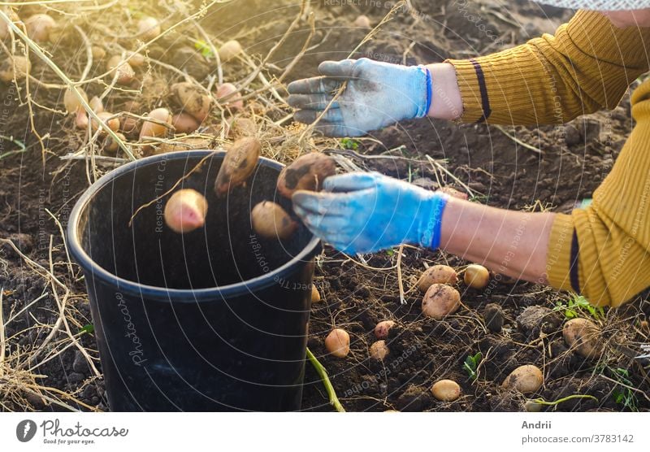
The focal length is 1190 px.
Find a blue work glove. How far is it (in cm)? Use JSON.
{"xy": [371, 213], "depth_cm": 142.1}
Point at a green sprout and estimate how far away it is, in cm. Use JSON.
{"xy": [579, 308], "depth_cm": 170.1}
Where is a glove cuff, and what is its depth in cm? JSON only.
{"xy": [434, 222], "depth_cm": 143.4}
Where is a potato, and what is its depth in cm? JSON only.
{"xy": [305, 173], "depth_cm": 145.0}
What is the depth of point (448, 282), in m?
1.709
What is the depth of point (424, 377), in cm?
161.6
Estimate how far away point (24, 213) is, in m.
1.837
